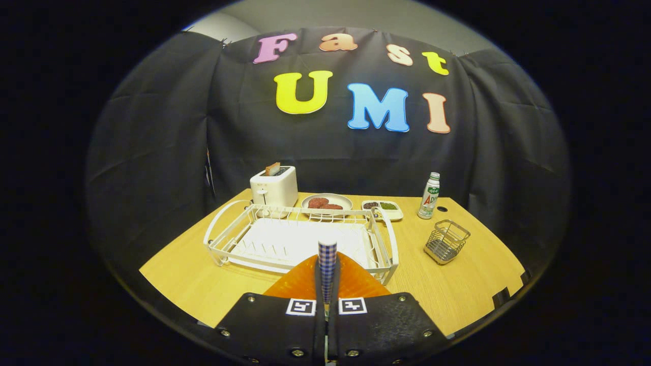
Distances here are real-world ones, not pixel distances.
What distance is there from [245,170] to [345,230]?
0.714 m

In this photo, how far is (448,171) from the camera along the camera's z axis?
33.26 inches

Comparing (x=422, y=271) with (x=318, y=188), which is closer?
(x=422, y=271)

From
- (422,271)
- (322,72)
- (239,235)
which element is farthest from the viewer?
(322,72)

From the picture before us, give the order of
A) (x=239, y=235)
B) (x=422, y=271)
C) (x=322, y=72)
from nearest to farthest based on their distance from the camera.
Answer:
1. (x=422, y=271)
2. (x=239, y=235)
3. (x=322, y=72)

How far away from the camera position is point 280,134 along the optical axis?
80.3cm

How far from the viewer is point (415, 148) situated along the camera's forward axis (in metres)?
0.824

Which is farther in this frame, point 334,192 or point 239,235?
point 334,192

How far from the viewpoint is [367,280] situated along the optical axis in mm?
88

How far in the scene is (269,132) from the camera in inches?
31.44

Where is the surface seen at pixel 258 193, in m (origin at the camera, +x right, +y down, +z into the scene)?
(-0.228, 0.016, 0.508)

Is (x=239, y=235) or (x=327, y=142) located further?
(x=327, y=142)

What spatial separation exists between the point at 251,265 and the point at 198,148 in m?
0.894

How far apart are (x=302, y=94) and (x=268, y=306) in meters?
0.952

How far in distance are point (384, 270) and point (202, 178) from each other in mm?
1094

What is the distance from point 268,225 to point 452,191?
1085mm

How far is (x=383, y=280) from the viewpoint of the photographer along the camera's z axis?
0.274 metres

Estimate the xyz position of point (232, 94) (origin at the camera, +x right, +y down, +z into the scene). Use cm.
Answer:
(-57.3, -64.7, 70.9)

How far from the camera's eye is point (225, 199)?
3.221 feet

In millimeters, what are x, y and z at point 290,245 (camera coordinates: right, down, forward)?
(-102, 168, 408)

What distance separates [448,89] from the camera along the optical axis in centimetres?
68.0

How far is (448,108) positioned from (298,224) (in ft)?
3.736

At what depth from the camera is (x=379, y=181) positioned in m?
0.881
